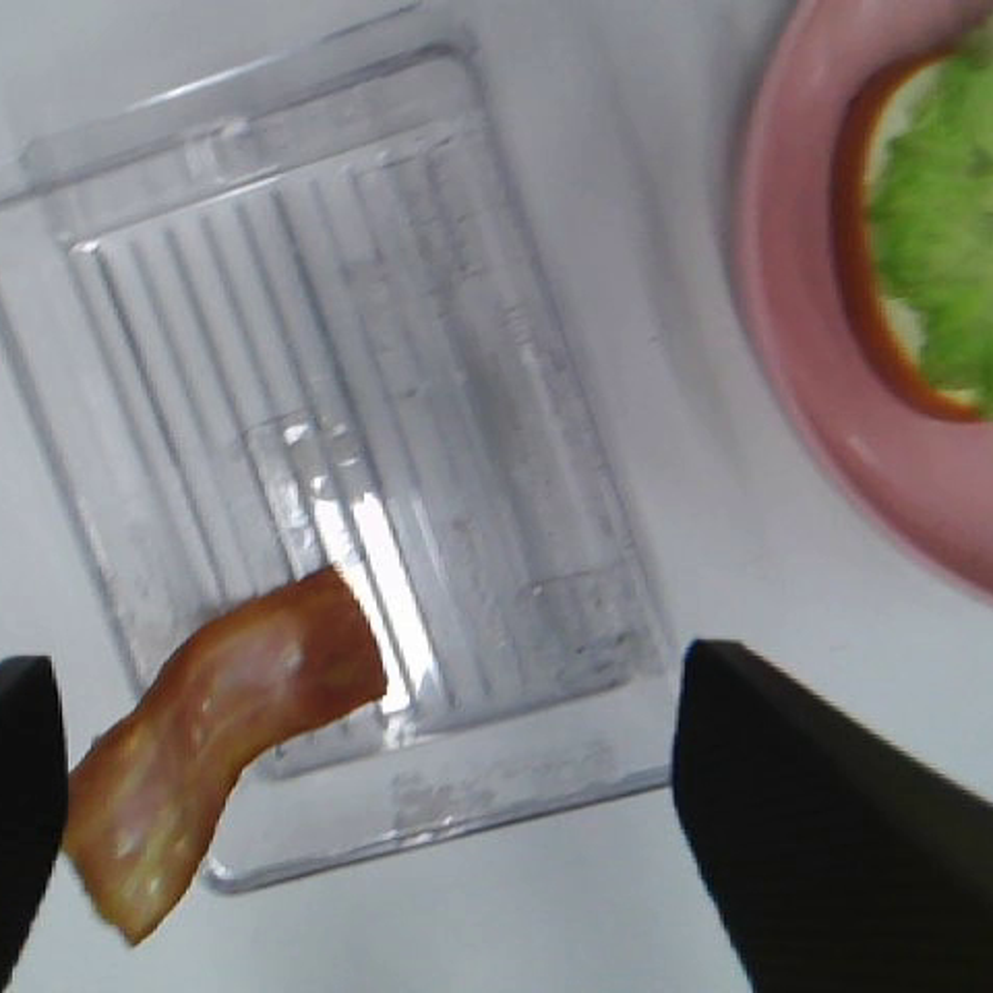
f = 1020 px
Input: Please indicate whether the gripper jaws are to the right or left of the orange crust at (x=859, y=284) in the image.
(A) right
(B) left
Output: B
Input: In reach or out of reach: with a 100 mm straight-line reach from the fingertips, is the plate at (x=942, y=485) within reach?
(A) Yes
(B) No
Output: B
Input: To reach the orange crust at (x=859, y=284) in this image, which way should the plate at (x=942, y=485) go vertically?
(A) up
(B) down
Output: A
